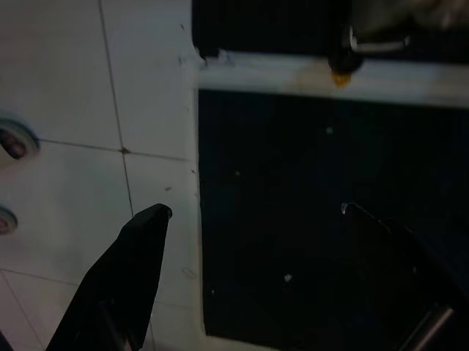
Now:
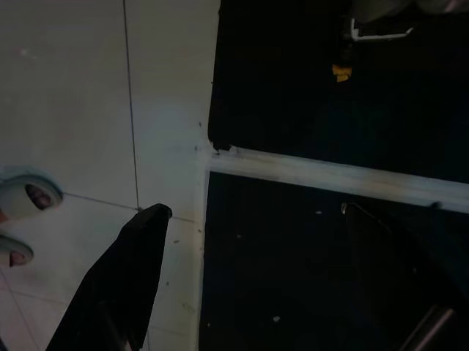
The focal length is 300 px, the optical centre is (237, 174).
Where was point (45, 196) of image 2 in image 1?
[19, 143]
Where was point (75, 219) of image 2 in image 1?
[56, 172]
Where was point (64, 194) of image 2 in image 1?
[40, 140]
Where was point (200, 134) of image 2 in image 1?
[183, 41]
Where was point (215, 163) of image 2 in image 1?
[204, 77]
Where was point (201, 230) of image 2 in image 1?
[194, 171]
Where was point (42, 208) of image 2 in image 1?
[16, 157]
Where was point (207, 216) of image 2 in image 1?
[200, 151]
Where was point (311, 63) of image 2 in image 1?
out of view
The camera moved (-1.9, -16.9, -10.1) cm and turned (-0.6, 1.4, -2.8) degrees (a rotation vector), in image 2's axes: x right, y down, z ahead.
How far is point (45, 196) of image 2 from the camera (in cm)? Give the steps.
Same point in image 1: (19, 143)
Lens distortion: small
With the camera's turn undone = (19, 143) rotated by (0.6, -1.4, 2.8) degrees = (9, 128)
Shift in y = 128 - 196 = -68 px
Pixels from centre = 128 - 174 = -46 px
Depth = (focal length * move down - pixels from centre * move ahead) / shift = (300 * (-16.9) - (-46) * (-10.1)) / (-68) = (-5070 - 464.6) / (-68) = -5534.6 / (-68) = 81.4 cm
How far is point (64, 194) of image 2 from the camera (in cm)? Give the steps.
Same point in image 1: (40, 140)
Lens distortion: small
With the camera's turn undone = (40, 140) rotated by (0.6, -1.4, 2.8) degrees = (31, 126)
Shift in y = 126 - 194 = -68 px
Pixels from centre = 126 - 174 = -48 px
Depth = (focal length * move down - pixels from centre * move ahead) / shift = (300 * (-16.9) - (-48) * (-10.1)) / (-68) = (-5070 - 484.8) / (-68) = -5554.8 / (-68) = 81.7 cm
